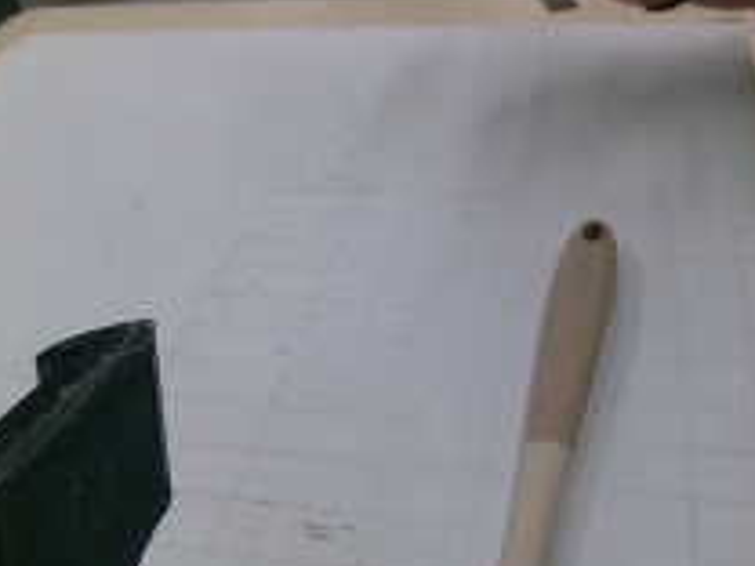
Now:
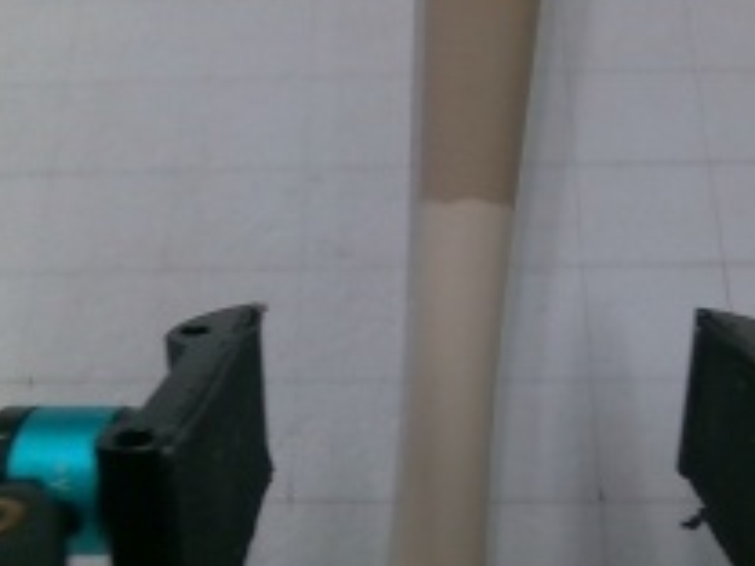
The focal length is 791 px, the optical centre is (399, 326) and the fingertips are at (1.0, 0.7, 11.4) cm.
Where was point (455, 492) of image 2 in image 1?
out of view
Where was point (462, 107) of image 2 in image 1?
[551, 396]
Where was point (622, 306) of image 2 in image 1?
[631, 512]
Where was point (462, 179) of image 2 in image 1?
[547, 430]
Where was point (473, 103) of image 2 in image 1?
[557, 395]
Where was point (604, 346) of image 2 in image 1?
[618, 531]
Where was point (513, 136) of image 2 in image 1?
[577, 414]
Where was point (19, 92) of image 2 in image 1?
[323, 375]
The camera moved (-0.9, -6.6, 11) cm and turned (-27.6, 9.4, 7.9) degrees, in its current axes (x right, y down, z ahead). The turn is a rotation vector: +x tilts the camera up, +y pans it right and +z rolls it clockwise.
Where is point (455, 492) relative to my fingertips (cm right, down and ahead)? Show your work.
In image 1: out of view, so can't triangulate
Depth by eye ≈ 12.3 cm
Right of the camera = (x - centre x) * depth / focal length = (455 - 399) * 12.3 / 791 = 0.9 cm
Down from the camera = (y - centre y) * depth / focal length = (492 - 326) * 12.3 / 791 = 2.6 cm
Offset = (right, down, depth) - fingertips = (0.9, 2.6, 12.3) - (1.0, 0.7, 11.4) = (-0.1, 1.9, 0.9) cm
Between the fingers? no
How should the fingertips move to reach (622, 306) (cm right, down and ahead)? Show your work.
In image 1: (631, 512)
Lens distortion: small
Corrected for the turn = (631, 512) rotated by (27.6, -9.4, -7.9) degrees = (492, 99)
Shift in y = 99 - 306 = -207 px
Pixels from centre = 99 - 326 = -227 px
Depth = (focal length * move down - pixels from centre * move ahead) / shift = (791 * (-6.6) - (-227) * 11) / (-207) = (-5220.6 - (-2497)) / (-207) = -2723.6 / (-207) = 13.2 cm
Right of the camera = (x - centre x) * depth / focal length = (622 - 399) * 13.2 / 791 = 3.7 cm
Down from the camera = (y - centre y) * depth / focal length = (306 - 326) * 13.2 / 791 = -0.3 cm
Offset = (right, down, depth) - fingertips = (3.7, -0.3, 13.2) - (1.0, 0.7, 11.4) = (2.7, -1.0, 1.8) cm
Between the fingers? no
